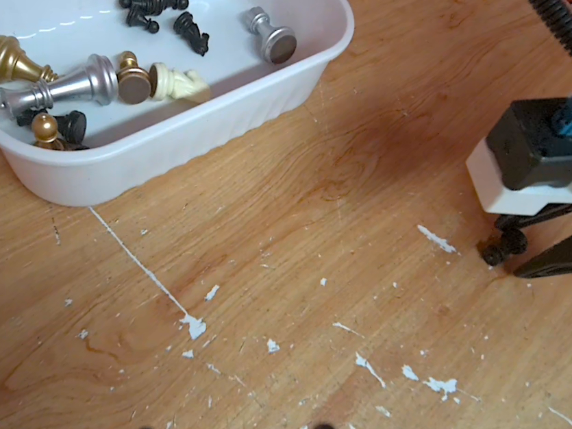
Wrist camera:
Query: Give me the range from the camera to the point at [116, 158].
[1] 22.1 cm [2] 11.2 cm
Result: [1] 22.1 cm
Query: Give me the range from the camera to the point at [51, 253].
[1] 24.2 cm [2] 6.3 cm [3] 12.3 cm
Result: [1] 24.2 cm
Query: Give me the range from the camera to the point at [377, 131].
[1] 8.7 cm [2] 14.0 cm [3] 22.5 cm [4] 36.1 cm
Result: [4] 36.1 cm
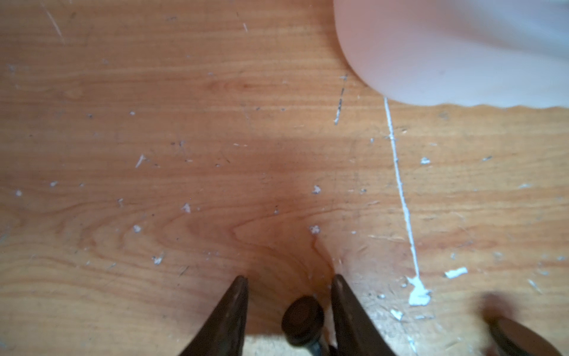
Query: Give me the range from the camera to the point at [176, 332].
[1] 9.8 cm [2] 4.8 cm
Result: [1] 9.8 cm
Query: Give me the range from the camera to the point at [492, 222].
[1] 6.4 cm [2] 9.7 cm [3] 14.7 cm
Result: [2] 9.7 cm
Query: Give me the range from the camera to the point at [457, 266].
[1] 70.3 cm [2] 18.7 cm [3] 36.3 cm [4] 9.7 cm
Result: [4] 9.7 cm
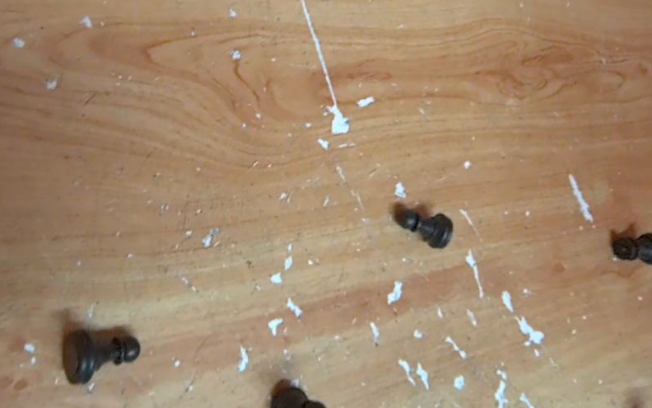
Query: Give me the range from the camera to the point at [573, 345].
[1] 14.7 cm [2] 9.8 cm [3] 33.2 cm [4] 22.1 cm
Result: [3] 33.2 cm
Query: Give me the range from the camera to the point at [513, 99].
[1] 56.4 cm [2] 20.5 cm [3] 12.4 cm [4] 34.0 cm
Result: [4] 34.0 cm
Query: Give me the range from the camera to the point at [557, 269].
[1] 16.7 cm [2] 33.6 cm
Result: [2] 33.6 cm
